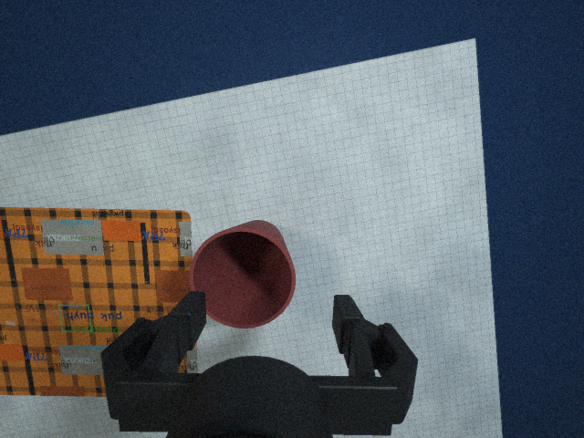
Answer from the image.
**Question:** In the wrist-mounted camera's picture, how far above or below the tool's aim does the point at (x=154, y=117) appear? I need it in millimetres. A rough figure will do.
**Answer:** up 139

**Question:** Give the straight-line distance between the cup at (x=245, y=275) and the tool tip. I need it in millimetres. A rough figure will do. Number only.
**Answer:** 112

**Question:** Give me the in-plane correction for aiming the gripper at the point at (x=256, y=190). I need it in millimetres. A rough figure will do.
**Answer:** left 22 and up 63

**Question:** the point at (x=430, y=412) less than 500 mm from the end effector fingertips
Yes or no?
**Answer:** Yes

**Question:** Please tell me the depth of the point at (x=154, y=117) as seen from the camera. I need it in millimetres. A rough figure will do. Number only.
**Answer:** 281

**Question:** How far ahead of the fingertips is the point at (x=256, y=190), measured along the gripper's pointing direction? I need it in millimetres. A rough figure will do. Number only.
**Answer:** 134

